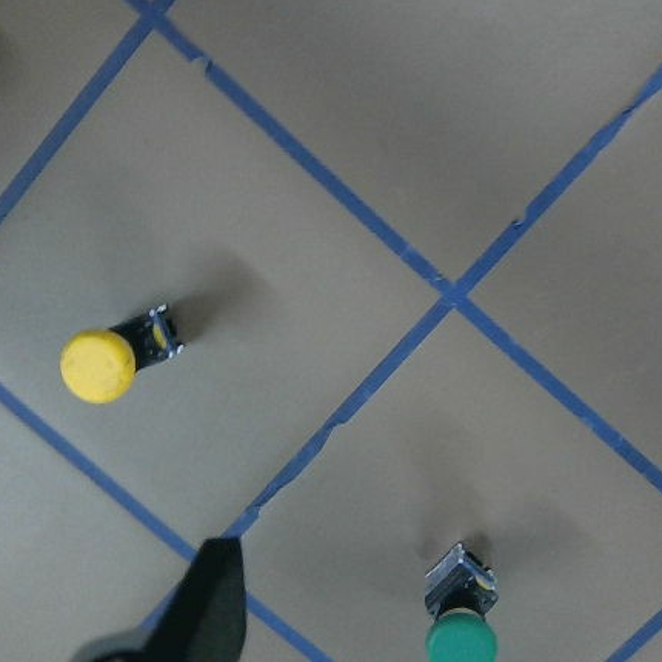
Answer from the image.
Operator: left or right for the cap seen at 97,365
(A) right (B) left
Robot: (B) left
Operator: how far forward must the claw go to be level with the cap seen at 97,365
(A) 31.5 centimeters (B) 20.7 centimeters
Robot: (B) 20.7 centimeters
